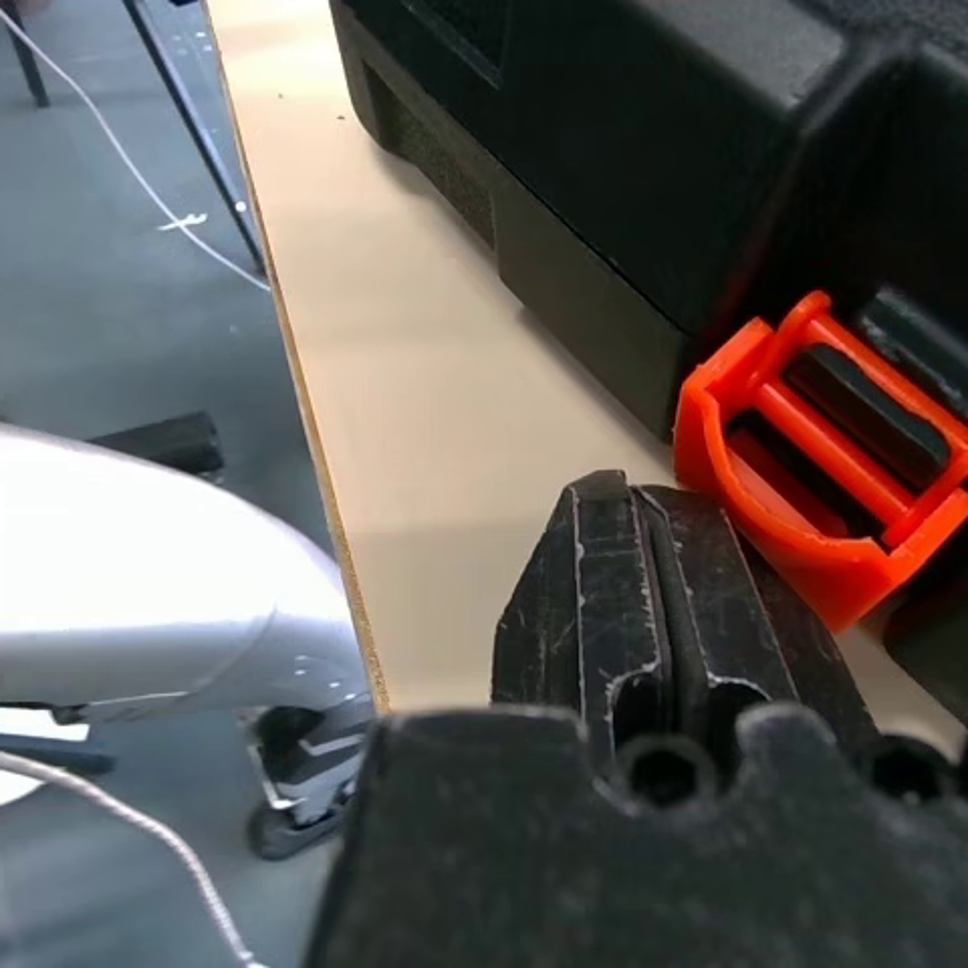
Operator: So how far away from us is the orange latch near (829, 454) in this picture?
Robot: 8.6 centimeters.
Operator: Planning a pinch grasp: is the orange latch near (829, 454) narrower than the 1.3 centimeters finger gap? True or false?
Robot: False
